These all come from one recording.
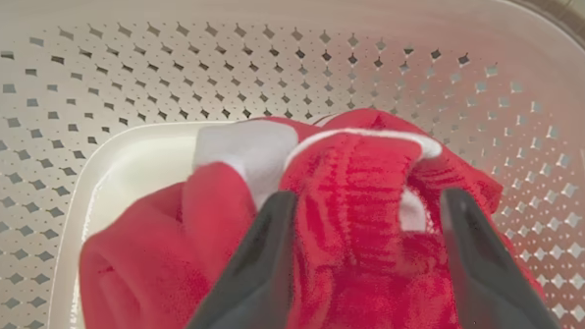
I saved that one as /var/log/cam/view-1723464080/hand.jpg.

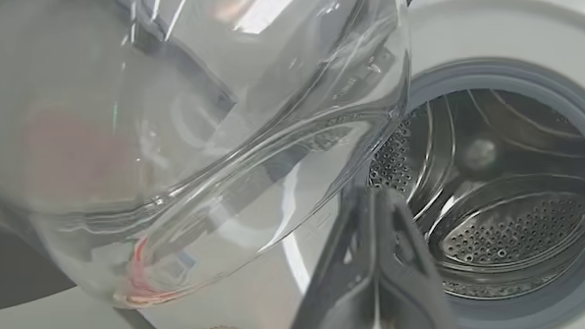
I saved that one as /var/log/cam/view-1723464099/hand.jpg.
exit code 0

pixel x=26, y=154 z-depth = 7.7 in
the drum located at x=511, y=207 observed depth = 30.8 in
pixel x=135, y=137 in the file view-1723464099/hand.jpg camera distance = 7.6 in
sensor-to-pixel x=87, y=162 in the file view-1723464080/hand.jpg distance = 10.5 in
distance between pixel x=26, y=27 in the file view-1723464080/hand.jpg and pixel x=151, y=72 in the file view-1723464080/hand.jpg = 2.0 in
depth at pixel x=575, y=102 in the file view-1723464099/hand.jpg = 17.2 in
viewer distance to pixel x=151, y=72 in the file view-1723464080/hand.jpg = 9.3 in
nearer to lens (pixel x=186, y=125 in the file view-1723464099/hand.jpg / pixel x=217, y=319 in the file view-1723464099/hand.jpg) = pixel x=186, y=125 in the file view-1723464099/hand.jpg
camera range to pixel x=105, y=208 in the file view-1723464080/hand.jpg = 10.4 in
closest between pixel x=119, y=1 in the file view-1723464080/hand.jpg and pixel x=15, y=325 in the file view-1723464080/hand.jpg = pixel x=119, y=1 in the file view-1723464080/hand.jpg
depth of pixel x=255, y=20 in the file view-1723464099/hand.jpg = 7.1 in
